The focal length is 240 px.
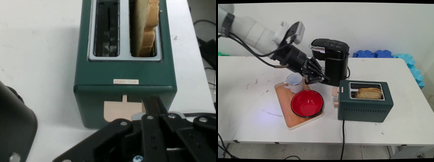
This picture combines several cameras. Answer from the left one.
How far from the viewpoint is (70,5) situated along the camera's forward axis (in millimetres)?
578

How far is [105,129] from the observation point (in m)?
0.14

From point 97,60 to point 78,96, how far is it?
0.05 metres

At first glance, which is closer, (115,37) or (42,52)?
(115,37)

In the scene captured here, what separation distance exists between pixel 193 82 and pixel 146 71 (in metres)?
0.20

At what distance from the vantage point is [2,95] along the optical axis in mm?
312

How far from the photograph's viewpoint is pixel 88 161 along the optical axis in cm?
11.0

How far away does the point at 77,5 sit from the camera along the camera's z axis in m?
0.58

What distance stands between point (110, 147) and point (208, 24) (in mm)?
1234

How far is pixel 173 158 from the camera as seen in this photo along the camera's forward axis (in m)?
0.11

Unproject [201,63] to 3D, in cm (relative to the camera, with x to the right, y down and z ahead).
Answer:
(18.2, -3.5, 47.9)

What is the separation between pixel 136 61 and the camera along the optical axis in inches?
11.76

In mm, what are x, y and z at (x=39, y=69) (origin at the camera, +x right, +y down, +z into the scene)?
(-137, -22, 490)

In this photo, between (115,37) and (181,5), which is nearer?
(115,37)

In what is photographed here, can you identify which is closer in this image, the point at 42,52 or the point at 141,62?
the point at 141,62

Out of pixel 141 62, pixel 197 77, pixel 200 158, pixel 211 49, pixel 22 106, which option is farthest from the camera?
pixel 211 49

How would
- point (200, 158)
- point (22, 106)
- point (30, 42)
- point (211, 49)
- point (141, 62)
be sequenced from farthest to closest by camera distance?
point (211, 49) > point (30, 42) > point (22, 106) > point (141, 62) > point (200, 158)

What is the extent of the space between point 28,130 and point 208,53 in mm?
921

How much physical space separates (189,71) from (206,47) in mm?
706

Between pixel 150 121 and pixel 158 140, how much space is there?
0.02 meters

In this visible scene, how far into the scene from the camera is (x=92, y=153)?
0.12 meters

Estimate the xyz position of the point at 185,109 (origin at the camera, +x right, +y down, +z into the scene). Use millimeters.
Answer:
(136, 50, 432)

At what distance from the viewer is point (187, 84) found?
0.46 m
